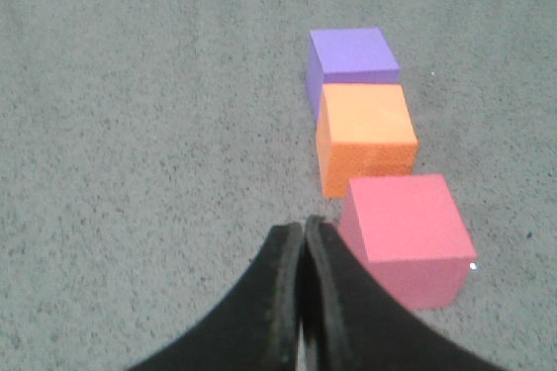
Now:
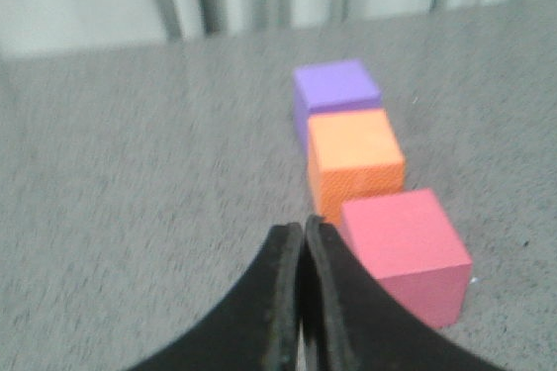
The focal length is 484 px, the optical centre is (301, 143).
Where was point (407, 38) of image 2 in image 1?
[431, 4]
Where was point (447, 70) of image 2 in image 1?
[469, 44]
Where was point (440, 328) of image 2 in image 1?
[433, 310]
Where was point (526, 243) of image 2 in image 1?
[530, 235]
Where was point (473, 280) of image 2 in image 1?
[471, 266]
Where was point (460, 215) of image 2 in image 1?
[466, 198]
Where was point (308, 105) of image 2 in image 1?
[323, 71]
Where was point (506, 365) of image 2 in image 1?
[494, 354]
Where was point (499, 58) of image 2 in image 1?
[524, 38]
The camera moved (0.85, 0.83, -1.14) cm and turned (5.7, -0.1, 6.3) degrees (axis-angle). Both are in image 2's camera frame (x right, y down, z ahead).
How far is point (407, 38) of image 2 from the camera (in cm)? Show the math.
Same point in image 1: (431, 4)
Lens distortion: small
Corrected for the turn = (431, 4) rotated by (-5.7, 0.1, -6.3) degrees = (416, 42)
Disparity in x = 416 - 407 = 9 px, too small to triangulate
Depth by eye ≈ 60.4 cm
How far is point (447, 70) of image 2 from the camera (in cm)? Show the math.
Same point in image 1: (469, 44)
Lens distortion: small
Corrected for the turn = (469, 44) rotated by (-5.7, 0.1, -6.3) degrees = (458, 76)
Disparity in x = 458 - 447 = 11 px
Pixels from centre = 458 - 301 = 157 px
Depth = (focal length · move right - pixels from centre · move ahead) / disparity = (484 · 0.85 - 157 · (-1.14)) / 11 = (411.4 - (-178.98)) / 11 = 590.38 / 11 = 53.7 cm
